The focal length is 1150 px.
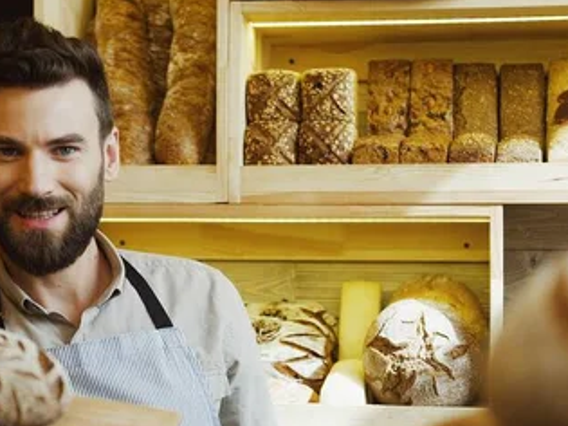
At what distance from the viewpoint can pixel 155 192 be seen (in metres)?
2.60

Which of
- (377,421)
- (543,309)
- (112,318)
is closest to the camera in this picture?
(543,309)

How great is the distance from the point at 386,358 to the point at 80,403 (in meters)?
1.47

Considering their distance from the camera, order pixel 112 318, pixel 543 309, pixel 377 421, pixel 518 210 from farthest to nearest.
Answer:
pixel 518 210
pixel 377 421
pixel 112 318
pixel 543 309

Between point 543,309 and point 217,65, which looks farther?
point 217,65

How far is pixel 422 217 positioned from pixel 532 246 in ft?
1.58

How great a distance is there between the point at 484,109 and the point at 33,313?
119cm

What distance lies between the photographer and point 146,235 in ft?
9.59

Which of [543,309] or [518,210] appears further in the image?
[518,210]

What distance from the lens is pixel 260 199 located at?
2.57 metres

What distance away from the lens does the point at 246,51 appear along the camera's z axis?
2.68 meters

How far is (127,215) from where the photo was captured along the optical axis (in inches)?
103

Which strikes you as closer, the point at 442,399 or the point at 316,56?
the point at 442,399

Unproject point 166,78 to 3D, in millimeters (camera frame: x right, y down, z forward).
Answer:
(-281, -322, 2765)

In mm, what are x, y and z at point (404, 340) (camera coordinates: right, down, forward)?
(258, 272, 2468)

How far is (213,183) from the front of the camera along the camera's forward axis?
258 centimetres

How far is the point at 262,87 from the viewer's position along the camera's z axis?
260 cm

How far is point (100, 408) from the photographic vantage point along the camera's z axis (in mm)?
1028

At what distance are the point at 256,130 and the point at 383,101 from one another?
31 cm

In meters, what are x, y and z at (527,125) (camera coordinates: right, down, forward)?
(0.54, -0.20, 2.60)

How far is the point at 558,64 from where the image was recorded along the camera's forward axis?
2.64 m

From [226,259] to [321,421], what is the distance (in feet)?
2.11

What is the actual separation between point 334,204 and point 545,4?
0.62 metres
